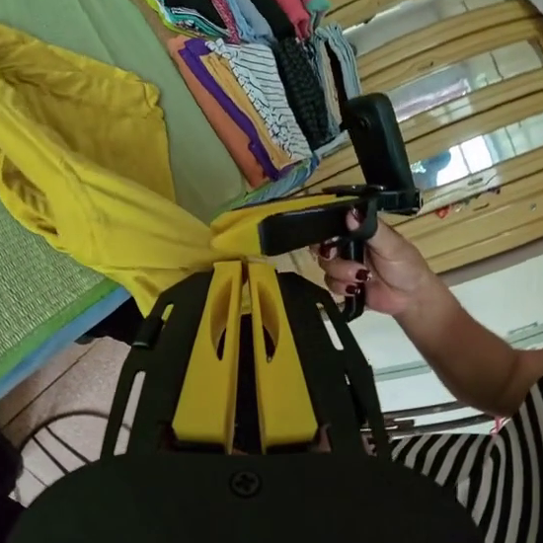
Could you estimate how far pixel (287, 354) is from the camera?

It's about 81 millimeters away.

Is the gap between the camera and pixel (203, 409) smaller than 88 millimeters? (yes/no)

yes

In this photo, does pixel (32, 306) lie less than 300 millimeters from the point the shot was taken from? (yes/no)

yes

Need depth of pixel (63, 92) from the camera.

Looks like 254 millimeters.

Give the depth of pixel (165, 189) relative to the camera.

The camera is 385 millimeters from pixel (165, 189).

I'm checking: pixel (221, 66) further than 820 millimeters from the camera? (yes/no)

no

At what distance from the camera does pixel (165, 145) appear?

I'd estimate 405 millimeters.

